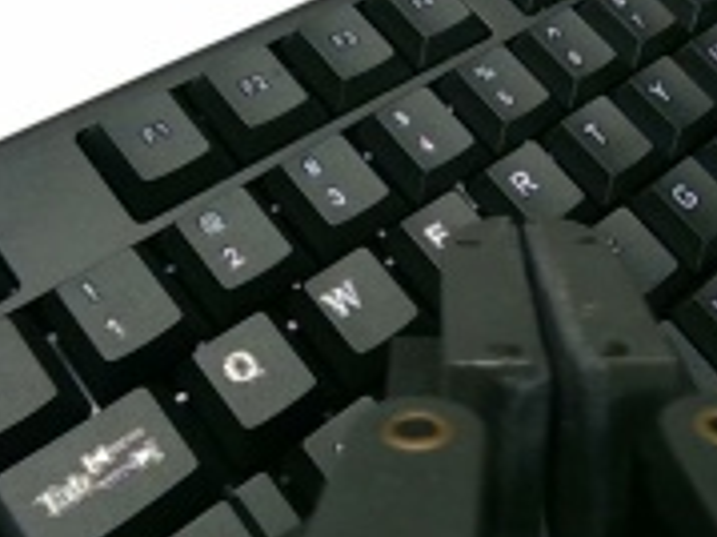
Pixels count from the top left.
By my estimate, the spot at (x=66, y=434) is 11.9 centimetres from the camera.
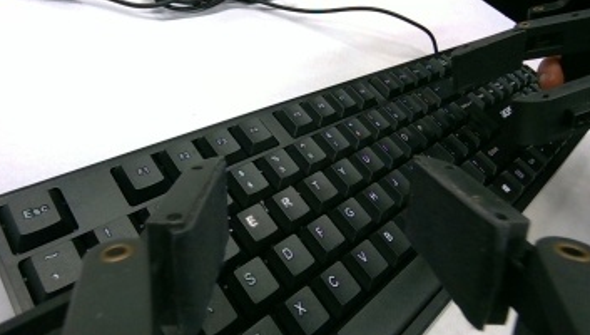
By my estimate, the spot at (x=530, y=280) is 6.6 centimetres from the camera.
